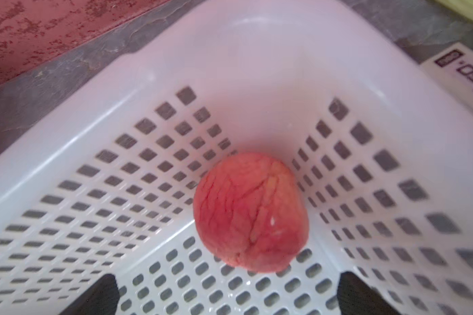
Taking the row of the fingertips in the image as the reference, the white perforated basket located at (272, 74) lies above it.
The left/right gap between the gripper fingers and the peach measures 1.1 cm to the right.
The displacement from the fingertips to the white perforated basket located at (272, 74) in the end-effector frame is 1.8 cm to the right, 7.6 cm up and 2.9 cm forward.
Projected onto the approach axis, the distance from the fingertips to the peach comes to 1.9 cm.
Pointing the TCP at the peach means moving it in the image up.
